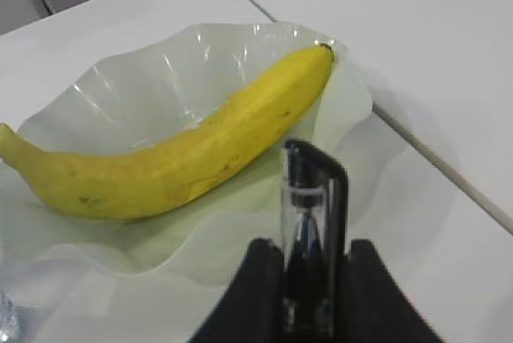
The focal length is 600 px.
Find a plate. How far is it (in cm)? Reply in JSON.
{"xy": [151, 92], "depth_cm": 42.9}
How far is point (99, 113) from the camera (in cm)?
41.4
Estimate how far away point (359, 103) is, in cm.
33.6
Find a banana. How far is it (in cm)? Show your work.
Location: (142, 183)
Edge pixels: (26, 182), (304, 112)
Apparent span = √((304 − 26)² + (182 − 112)²) = 287 px
True span ≈ 16.0 cm
Depth = focal length × true span ÷ apparent span = 600 × 16.0 ÷ 287 = 33.4 cm
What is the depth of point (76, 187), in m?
0.33
